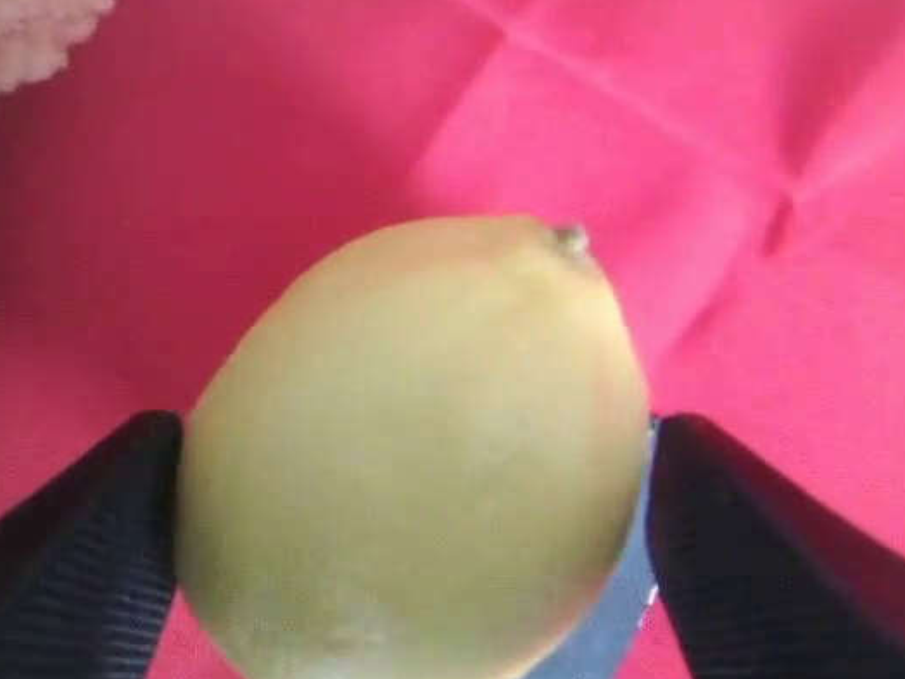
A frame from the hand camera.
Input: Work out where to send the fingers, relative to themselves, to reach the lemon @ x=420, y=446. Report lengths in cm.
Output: left by 0.1 cm, up by 1.8 cm, back by 1.9 cm
